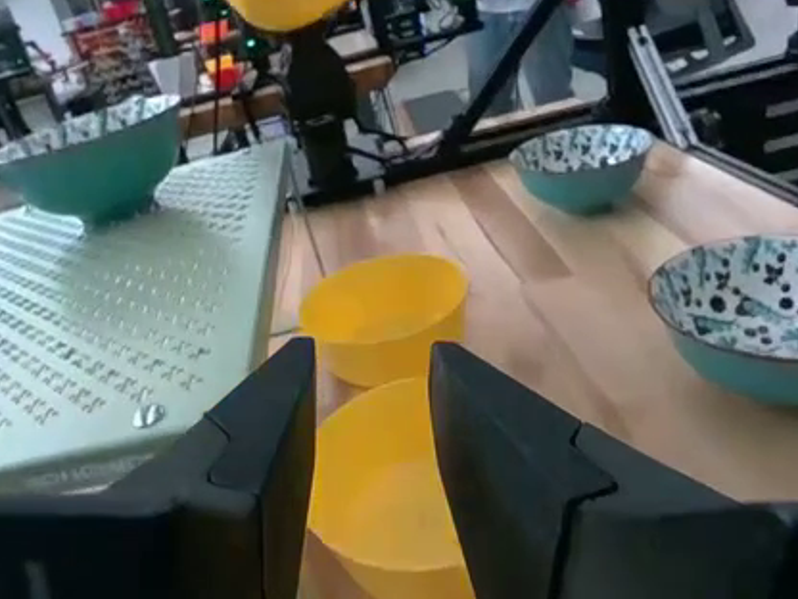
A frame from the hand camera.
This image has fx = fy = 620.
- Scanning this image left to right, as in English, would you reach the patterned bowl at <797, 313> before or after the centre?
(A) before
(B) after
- (B) after
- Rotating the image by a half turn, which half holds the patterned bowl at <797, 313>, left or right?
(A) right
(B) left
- (B) left
